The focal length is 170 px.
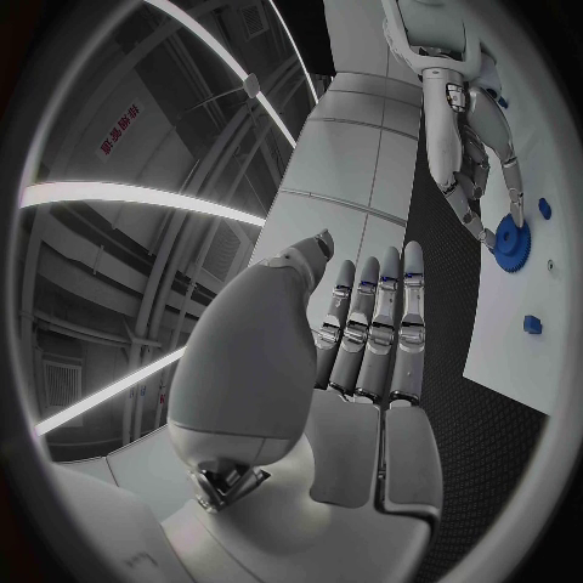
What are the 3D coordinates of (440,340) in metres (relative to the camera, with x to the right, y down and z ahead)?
(0.270, 0.071, 0.229)

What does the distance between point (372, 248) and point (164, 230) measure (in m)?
2.44

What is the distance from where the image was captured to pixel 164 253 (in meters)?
1.59

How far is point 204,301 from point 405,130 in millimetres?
3482

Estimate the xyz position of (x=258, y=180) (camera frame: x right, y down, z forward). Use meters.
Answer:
(-0.735, -1.813, 2.966)

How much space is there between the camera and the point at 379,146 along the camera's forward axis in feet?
4.07

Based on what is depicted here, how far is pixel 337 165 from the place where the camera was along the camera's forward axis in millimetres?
1338

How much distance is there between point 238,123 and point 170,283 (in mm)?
2236

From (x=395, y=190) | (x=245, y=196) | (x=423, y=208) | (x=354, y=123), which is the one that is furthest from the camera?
(x=245, y=196)

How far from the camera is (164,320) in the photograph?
2.00 metres

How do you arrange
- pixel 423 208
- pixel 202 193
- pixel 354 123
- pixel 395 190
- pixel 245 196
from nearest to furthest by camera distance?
pixel 423 208
pixel 395 190
pixel 354 123
pixel 202 193
pixel 245 196

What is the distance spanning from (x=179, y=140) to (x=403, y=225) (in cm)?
269.5

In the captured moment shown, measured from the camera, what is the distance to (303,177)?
4.644 feet

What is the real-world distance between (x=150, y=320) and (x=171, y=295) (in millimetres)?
498

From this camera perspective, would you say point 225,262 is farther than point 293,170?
Yes

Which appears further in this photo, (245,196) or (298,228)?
(245,196)

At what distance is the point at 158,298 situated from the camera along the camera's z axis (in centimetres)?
171.7

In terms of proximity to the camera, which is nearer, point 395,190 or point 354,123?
point 395,190

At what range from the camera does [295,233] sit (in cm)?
130.2

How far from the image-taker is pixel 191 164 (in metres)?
1.81

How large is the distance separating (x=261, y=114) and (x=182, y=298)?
9.610 ft

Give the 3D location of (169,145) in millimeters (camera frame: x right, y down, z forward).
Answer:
(-1603, -1514, 1406)

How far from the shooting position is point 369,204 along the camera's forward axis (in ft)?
3.88
